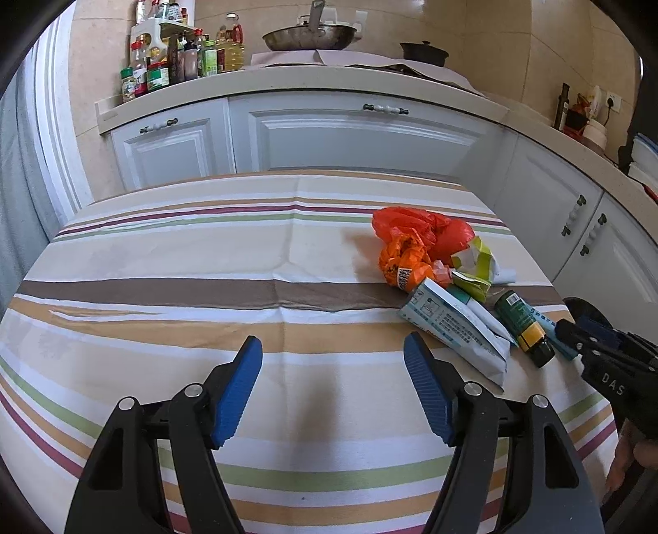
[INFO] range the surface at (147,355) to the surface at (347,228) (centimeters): 21.6
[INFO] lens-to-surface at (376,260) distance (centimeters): 22.2
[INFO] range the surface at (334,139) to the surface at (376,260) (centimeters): 49.7
